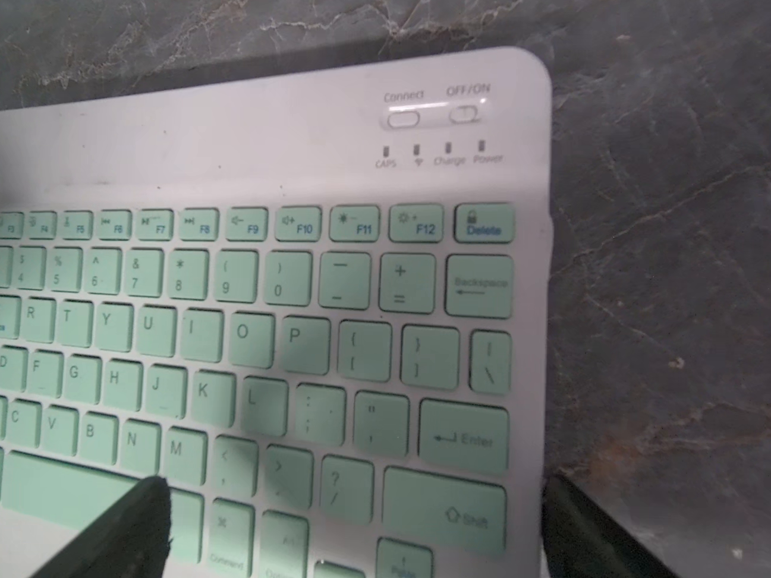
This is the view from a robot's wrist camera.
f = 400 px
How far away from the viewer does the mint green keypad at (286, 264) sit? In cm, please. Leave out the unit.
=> 11.1
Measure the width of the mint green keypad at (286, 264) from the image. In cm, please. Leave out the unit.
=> 1.4
